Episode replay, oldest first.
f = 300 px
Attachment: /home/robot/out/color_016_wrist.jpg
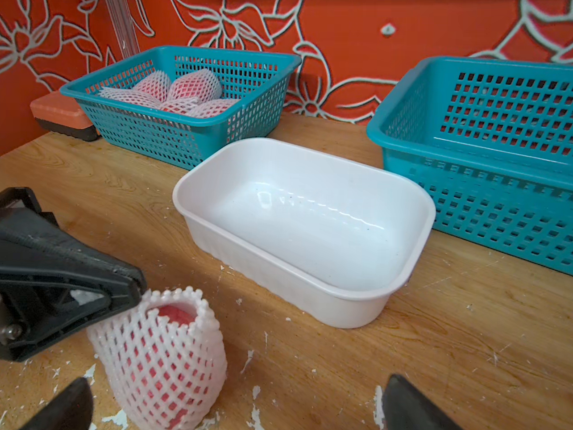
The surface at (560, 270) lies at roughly 32.8cm from the camera.
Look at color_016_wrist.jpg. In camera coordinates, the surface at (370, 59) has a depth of 54.7cm.
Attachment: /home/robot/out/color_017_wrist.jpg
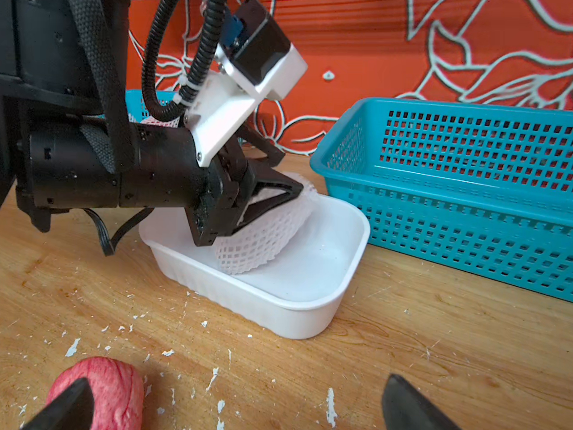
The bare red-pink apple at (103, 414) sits 18.1cm from the camera.
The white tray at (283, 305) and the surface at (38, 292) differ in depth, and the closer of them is the white tray at (283, 305).
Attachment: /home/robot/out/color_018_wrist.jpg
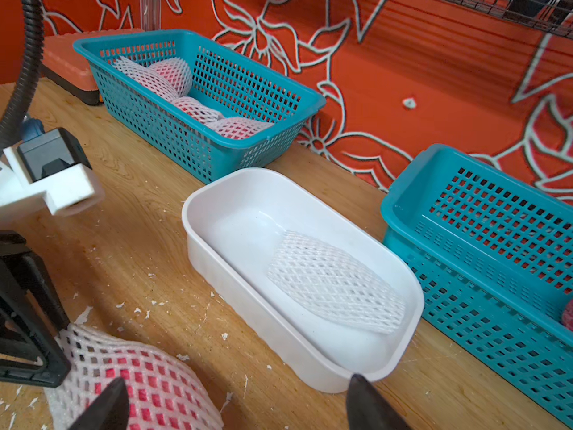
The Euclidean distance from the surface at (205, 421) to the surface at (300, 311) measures 16.6cm.
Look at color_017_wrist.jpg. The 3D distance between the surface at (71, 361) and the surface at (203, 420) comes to 15.0cm.
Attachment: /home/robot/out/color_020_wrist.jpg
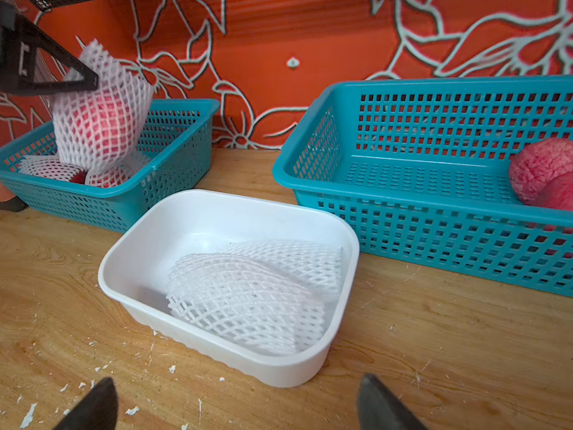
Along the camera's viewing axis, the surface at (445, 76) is 47.3cm out.
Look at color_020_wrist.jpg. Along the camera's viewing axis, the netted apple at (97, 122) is 32.2cm out.
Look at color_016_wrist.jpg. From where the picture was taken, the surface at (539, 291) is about 31.8cm away.
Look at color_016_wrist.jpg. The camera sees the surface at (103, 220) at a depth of 38.3cm.
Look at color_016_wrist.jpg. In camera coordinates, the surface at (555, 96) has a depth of 43.9cm.
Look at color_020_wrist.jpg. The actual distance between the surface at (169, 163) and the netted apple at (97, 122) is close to 10.7cm.
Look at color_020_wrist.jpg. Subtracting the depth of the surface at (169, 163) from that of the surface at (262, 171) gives 12.0cm.
